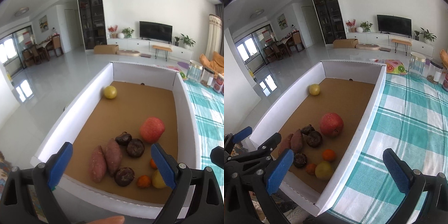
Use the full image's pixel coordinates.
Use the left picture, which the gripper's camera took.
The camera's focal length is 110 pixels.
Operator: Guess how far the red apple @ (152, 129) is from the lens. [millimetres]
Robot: The depth is 232 mm.
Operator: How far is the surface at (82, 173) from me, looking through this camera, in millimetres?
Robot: Approximately 217 mm.
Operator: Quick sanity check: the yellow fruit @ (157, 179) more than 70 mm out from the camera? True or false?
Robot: True
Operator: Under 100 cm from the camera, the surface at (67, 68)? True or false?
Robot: False
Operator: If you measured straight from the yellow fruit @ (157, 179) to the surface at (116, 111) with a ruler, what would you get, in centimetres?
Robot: About 24.2 cm, straight-line.
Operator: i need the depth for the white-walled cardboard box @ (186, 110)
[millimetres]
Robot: I'd say 232 mm.
